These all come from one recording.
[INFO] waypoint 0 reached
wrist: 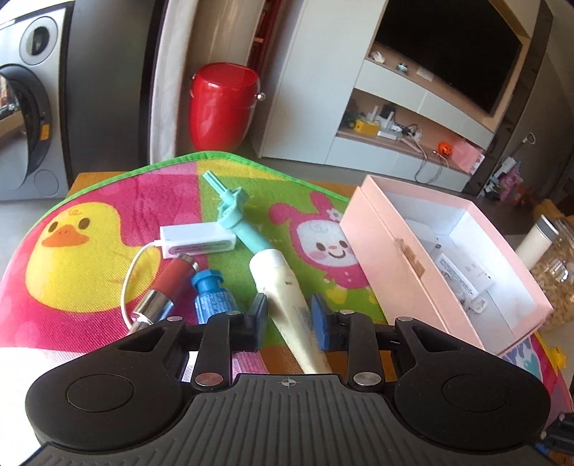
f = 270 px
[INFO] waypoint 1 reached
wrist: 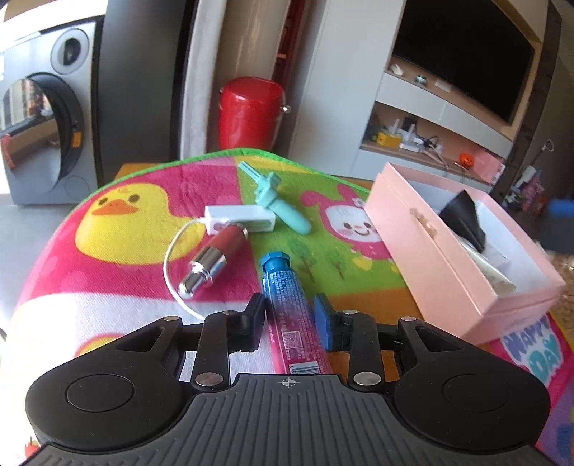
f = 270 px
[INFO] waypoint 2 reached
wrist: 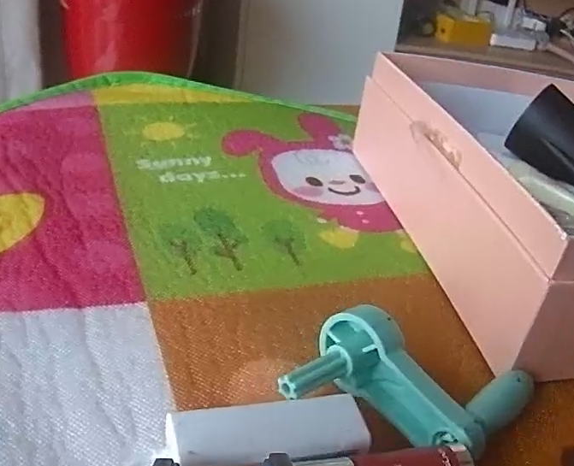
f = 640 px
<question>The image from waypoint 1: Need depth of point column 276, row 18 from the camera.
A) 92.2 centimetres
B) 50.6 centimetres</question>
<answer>A</answer>
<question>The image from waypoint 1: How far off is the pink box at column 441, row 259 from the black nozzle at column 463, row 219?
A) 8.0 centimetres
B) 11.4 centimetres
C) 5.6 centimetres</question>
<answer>B</answer>
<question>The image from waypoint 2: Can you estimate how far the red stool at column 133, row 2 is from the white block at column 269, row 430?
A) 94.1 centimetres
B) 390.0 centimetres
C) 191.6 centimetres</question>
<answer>A</answer>
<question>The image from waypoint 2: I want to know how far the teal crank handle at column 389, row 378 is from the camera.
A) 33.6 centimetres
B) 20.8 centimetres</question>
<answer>B</answer>
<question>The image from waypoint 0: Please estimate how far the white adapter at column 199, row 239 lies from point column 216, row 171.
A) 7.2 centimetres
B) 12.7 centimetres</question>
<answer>B</answer>
